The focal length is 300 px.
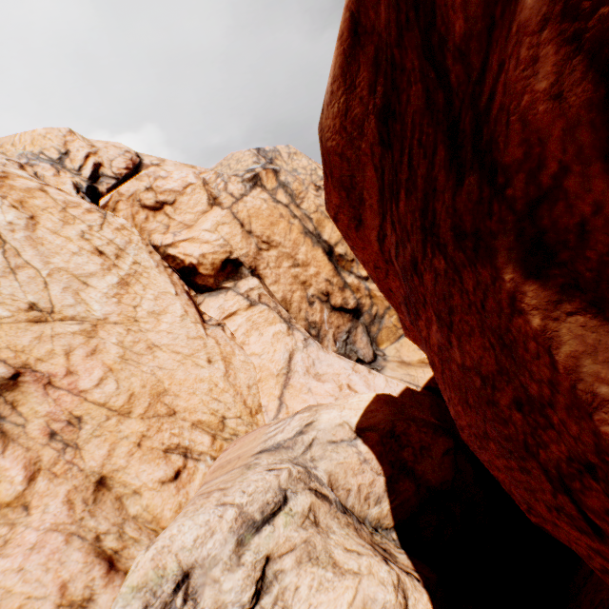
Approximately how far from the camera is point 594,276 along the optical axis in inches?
52.9

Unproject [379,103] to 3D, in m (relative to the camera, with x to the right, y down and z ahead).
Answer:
(0.70, -1.89, 2.86)

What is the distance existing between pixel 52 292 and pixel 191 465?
29.8 feet

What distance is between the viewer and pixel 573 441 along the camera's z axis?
1.73m

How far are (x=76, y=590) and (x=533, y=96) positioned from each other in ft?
35.4

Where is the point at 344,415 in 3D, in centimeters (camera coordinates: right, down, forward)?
(124, 339, 930)

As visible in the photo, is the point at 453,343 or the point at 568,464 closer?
the point at 568,464

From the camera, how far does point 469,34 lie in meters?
1.64

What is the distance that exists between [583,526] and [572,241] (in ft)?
7.45

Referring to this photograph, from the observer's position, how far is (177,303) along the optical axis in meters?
15.9

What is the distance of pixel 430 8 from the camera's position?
6.05 ft

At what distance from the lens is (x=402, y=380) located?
72.5 ft

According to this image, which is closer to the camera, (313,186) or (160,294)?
(160,294)

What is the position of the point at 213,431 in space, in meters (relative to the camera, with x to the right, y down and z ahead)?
(-3.64, 5.09, 12.20)

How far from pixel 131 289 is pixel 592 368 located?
1705cm

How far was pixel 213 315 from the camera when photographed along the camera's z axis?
59.9 ft

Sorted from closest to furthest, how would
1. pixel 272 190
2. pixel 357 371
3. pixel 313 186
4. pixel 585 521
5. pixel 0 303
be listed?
1. pixel 585 521
2. pixel 0 303
3. pixel 357 371
4. pixel 272 190
5. pixel 313 186

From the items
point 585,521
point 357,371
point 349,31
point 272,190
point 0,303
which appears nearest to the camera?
point 585,521

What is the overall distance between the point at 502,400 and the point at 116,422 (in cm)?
1173

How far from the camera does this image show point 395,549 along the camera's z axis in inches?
313

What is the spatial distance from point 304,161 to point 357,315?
15.1 metres

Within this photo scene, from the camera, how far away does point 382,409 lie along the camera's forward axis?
30.6ft

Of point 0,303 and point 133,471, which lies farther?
point 0,303
